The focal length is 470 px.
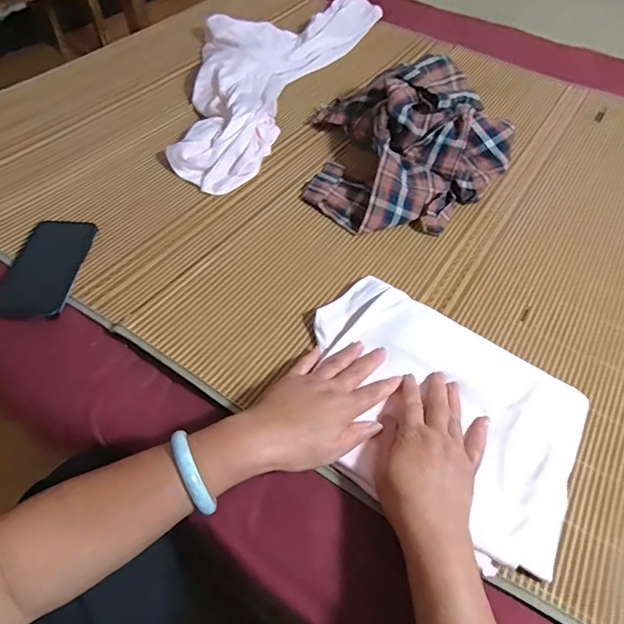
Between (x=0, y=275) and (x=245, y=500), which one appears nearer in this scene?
(x=245, y=500)

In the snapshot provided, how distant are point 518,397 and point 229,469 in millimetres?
308

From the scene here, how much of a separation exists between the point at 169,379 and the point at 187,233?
0.226 metres

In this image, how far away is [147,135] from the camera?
782 millimetres

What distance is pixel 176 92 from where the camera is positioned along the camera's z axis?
86.1cm

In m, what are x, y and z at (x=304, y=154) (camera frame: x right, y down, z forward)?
(-0.012, -0.264, 0.772)

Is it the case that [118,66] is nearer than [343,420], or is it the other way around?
[343,420]

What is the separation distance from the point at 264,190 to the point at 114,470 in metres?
0.454

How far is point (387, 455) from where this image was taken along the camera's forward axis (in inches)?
16.81

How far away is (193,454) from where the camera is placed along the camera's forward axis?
0.396 metres

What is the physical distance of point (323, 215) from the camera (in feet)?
2.229

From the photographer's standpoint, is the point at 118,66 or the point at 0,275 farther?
the point at 118,66

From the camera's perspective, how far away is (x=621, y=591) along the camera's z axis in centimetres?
39.9

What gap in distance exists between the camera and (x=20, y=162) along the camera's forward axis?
72.0 centimetres

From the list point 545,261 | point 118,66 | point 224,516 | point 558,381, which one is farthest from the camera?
point 118,66

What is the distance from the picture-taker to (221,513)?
44.0 cm

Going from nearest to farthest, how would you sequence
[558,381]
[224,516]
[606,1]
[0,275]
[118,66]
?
[224,516] → [558,381] → [0,275] → [118,66] → [606,1]

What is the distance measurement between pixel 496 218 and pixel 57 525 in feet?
2.161

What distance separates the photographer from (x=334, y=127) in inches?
32.32

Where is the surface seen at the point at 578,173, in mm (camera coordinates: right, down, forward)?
(466, -243, 792)

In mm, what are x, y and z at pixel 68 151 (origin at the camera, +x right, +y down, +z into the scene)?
(-379, -251, 738)

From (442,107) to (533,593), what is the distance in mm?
629

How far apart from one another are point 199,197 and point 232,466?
0.431 metres
